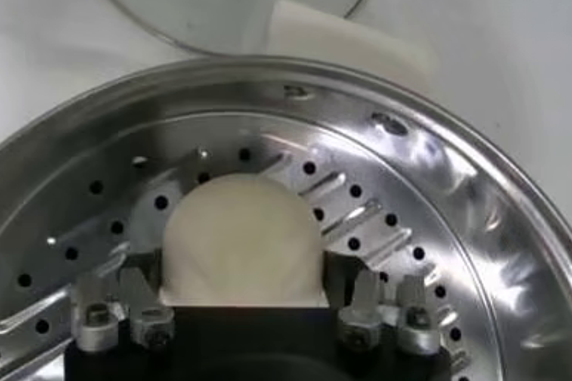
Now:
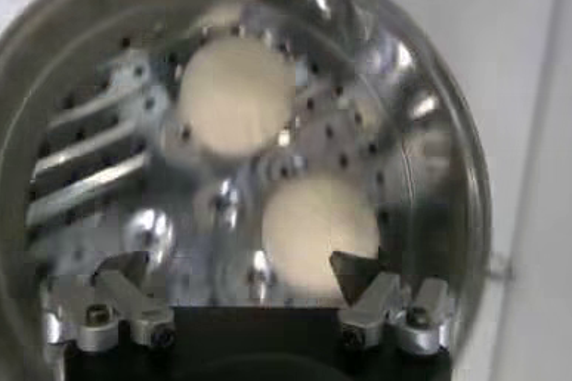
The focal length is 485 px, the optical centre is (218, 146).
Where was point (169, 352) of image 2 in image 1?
on the gripper
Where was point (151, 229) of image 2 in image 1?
out of view
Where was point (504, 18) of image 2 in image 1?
[565, 54]
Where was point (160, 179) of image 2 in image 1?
hidden
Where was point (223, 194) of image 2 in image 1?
out of view
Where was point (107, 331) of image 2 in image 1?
on the gripper
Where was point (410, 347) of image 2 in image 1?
on the gripper
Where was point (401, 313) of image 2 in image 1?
on the gripper
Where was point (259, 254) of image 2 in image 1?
out of view
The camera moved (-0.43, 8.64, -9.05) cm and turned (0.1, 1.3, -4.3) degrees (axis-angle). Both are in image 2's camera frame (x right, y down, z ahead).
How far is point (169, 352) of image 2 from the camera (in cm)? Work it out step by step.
Same point in image 1: it moves with the camera, so can't triangulate
Depth by eye ≈ 14.4 cm
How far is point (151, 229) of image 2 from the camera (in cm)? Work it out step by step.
Same point in image 1: out of view, so can't triangulate
Depth by eye ≈ 31.5 cm
